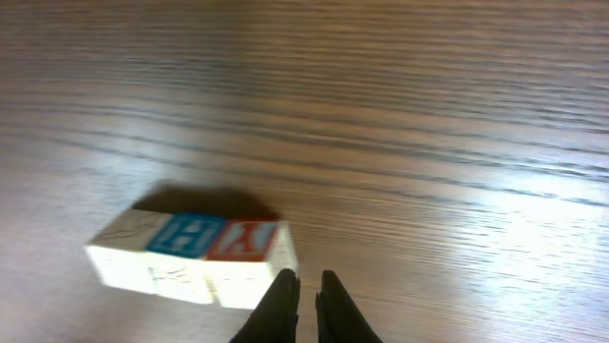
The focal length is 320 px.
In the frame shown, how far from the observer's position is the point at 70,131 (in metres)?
0.16

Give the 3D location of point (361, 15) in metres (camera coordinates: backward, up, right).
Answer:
(-0.106, 0.052, 0.019)

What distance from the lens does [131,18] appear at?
12.4 centimetres

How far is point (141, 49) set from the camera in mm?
130

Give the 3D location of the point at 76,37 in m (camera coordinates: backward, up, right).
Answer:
(-0.134, 0.057, -0.097)

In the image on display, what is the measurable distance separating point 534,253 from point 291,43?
133 millimetres

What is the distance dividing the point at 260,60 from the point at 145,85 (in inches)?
2.16

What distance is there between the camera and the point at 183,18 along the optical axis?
0.392ft

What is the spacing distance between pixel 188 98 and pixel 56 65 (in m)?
0.07

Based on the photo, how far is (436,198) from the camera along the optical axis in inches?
5.21

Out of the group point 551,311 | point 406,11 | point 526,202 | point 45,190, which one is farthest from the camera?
point 45,190

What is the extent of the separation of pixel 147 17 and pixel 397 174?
0.12 meters

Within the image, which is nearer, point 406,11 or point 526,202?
point 406,11

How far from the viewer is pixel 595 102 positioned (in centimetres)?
10.3

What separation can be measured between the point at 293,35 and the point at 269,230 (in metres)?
0.09

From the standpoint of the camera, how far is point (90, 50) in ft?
0.44

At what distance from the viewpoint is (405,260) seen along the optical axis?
0.15 m

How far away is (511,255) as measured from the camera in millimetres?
138

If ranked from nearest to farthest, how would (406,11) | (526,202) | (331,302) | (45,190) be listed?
(331,302)
(406,11)
(526,202)
(45,190)

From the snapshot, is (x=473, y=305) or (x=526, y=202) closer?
(x=526, y=202)

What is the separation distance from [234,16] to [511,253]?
5.87 inches

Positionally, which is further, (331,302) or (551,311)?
(551,311)

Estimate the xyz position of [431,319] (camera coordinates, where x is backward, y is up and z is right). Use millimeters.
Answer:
(-168, -79, 67)
